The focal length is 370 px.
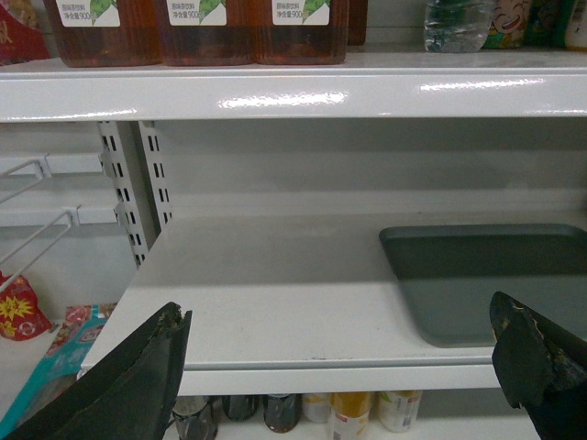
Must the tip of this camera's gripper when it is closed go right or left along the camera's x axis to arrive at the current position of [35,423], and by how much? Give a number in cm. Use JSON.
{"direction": "left", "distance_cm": 5.4}

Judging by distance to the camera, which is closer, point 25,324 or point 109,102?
point 109,102

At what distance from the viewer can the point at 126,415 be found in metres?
0.073

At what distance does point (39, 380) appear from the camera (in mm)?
611

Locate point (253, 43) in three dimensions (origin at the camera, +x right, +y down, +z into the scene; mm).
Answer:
(-39, -141, 286)

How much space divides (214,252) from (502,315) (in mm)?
527

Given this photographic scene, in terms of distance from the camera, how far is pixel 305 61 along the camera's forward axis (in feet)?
0.929

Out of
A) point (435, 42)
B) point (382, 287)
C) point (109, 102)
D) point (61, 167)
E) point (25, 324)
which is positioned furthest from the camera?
point (25, 324)

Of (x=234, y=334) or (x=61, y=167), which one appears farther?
(x=61, y=167)

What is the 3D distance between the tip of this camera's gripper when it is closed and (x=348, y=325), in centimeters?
35.7

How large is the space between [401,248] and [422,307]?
141 millimetres

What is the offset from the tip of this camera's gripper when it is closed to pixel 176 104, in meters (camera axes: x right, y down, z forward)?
(-0.091, -0.102, 0.139)

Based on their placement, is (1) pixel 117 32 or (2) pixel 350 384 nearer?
(1) pixel 117 32

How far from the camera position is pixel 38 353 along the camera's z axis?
69.4cm

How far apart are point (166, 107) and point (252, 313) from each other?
290 millimetres

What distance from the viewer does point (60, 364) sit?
0.636 m

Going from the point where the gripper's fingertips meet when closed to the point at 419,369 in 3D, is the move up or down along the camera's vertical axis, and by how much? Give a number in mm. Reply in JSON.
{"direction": "down", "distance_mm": 130}

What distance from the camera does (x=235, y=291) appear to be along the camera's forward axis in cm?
50.2

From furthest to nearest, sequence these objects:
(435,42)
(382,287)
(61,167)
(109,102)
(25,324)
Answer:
(25,324) > (61,167) > (382,287) > (435,42) > (109,102)

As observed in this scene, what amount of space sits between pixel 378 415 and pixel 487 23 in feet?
1.943

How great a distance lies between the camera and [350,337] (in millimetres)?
426

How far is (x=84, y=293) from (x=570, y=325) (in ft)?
2.605

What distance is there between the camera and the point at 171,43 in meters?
0.257

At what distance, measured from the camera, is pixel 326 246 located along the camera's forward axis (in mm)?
595

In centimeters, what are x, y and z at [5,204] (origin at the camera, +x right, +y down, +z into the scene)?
(-49.4, -3.5, 61.2)

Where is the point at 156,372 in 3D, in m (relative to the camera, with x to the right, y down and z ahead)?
(-0.033, 0.033, 0.083)

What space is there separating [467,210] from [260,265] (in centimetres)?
40.0
